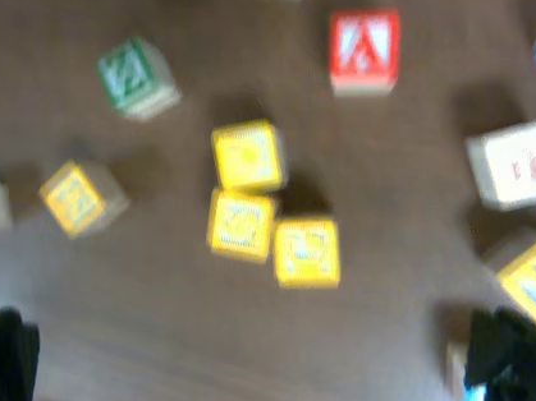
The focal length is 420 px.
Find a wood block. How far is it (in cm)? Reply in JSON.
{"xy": [306, 240], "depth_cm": 20.7}
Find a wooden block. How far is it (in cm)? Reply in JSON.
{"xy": [82, 194], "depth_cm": 23.9}
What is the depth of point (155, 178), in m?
0.261
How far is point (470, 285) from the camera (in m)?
0.218
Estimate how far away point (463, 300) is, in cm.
21.9
